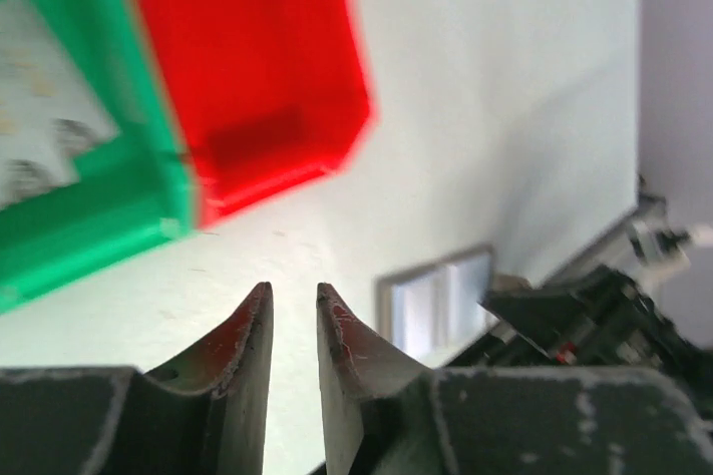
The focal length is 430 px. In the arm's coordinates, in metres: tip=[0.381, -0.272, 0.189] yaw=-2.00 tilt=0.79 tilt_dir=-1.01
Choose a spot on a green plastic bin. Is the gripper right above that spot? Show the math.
Green plastic bin: at (2, 256)
Going straight down, the gripper lands at: (191, 226)
Gap right in the picture ≈ -0.101 m
Gap up in the picture ≈ -0.013 m
Picture right, in the arm's axes = (cos(yaw), sin(yaw)) = (cos(-2.00), sin(-2.00)) = (-0.416, -0.909)
Picture up, in the arm's axes = (-sin(yaw), cos(yaw)) = (0.909, -0.416)
Move = gap right × picture right + gap up × picture up = -0.101 × (-0.416, -0.909) + (-0.013) × (0.909, -0.416) = (0.030, 0.097) m
Goal = tip + move = (0.381, -0.272) + (0.030, 0.097) = (0.411, -0.175) m
Length of the move = √(0.030² + 0.097²) = 0.102 m
Lined up (within 0.02 m)? 0.102 ≥ 0.02, so no
